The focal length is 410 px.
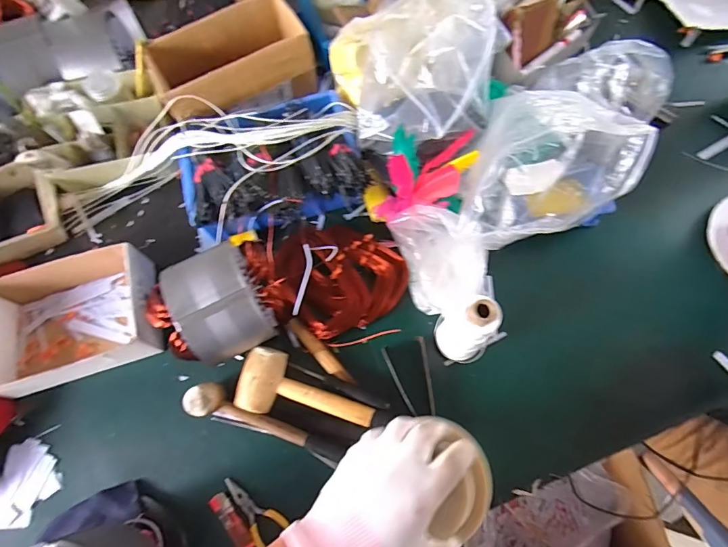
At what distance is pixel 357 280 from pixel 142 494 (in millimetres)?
442

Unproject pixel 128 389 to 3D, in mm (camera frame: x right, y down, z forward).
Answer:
(-372, 184, 648)

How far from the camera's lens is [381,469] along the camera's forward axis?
331 millimetres

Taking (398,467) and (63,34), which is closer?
(398,467)

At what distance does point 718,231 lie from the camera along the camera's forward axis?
0.70 meters

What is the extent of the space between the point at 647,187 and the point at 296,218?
0.64m

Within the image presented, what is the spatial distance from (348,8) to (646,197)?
0.68 m

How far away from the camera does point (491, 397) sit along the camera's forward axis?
24.53 inches

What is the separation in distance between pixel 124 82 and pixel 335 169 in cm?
42.7

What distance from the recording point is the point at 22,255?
74.0 centimetres

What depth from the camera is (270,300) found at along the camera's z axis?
1.878 ft

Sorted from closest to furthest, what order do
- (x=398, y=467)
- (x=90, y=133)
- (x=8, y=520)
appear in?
1. (x=398, y=467)
2. (x=8, y=520)
3. (x=90, y=133)

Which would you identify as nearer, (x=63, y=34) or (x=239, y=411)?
(x=239, y=411)

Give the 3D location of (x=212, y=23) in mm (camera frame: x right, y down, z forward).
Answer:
(-286, -471, 770)

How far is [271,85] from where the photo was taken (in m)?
0.80

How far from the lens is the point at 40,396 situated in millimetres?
647

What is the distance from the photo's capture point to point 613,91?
2.407 ft

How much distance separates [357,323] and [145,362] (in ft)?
1.14

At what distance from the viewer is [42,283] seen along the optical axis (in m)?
0.69

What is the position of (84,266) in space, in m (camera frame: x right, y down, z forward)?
(-0.475, -0.012, 0.696)

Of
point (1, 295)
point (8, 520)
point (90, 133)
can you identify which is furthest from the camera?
point (90, 133)

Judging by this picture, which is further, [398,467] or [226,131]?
[226,131]

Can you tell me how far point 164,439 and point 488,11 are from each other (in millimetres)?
781
